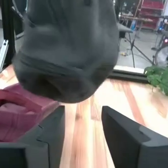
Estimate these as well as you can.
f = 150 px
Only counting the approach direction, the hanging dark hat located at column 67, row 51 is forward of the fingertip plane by 4.8 centimeters.
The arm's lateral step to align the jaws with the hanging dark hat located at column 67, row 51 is 1.2 centimeters to the left.
